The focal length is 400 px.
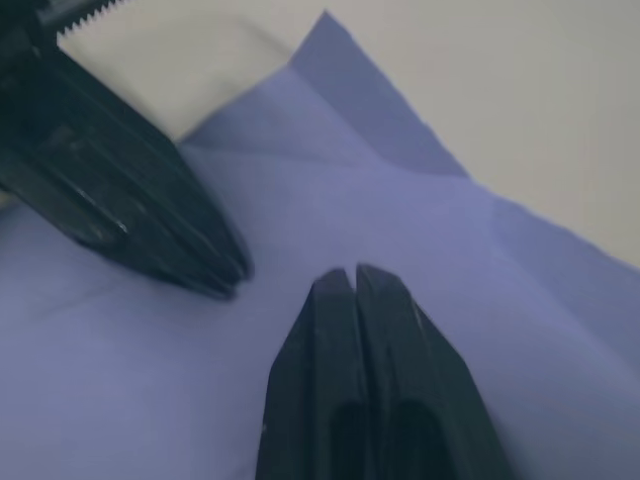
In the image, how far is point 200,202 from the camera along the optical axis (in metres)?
0.095

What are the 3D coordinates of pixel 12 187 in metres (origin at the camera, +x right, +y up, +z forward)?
(-0.067, 0.011, 0.085)

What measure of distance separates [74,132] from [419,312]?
86 millimetres

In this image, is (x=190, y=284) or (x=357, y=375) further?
(x=190, y=284)

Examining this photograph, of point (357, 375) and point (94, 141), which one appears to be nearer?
point (357, 375)

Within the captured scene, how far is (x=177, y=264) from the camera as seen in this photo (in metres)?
0.091

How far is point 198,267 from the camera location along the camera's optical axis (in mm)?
93

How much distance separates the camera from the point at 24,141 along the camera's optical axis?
0.087 meters

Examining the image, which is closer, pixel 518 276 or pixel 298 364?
pixel 298 364

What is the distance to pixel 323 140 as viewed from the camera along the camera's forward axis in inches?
5.10

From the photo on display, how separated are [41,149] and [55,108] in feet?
0.033

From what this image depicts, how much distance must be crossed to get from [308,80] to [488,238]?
8.6 centimetres

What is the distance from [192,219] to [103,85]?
4.0 cm

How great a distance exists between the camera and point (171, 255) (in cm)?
9.1

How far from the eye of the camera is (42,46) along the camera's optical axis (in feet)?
0.301

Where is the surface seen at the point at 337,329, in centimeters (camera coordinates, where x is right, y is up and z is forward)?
(0.3, -1.5, 6.7)

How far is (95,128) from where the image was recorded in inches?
3.62

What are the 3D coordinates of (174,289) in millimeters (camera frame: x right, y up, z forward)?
(-39, -13, 105)

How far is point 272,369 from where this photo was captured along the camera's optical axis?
0.066m
